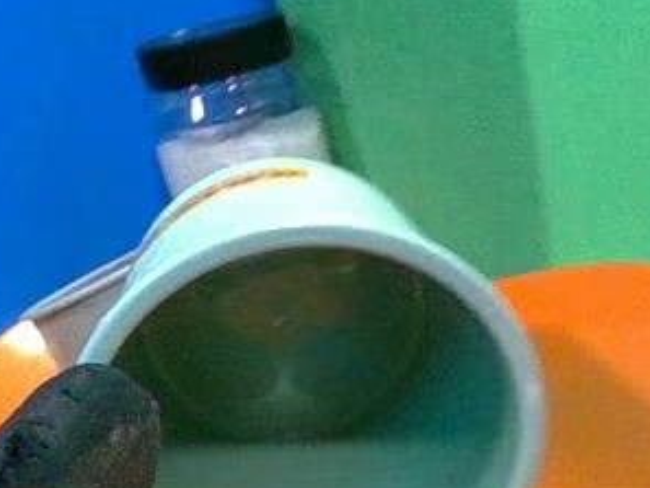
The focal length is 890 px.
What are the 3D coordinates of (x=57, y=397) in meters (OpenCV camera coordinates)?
(-0.026, 0.015, 0.088)

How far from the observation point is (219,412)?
0.237 m

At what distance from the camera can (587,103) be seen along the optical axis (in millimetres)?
365

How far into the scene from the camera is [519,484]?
0.165 m

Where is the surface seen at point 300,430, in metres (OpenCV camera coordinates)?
(-0.007, 0.051, 0.239)

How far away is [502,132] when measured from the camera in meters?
0.419

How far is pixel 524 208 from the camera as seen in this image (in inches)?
16.62

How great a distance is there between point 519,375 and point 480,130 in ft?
0.933

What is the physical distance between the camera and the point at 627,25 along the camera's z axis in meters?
0.334

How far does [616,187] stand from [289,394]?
0.191 m

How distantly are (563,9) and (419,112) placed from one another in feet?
0.412

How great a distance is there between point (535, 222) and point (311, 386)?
21.1cm

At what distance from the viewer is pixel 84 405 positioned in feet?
0.288

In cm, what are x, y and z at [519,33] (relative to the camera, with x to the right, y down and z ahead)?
(8.4, -8.9, 38.7)

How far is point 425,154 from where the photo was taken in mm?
480

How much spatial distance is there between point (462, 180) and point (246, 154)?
13.1 centimetres

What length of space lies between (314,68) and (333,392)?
1.147ft

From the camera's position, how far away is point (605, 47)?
0.347 m
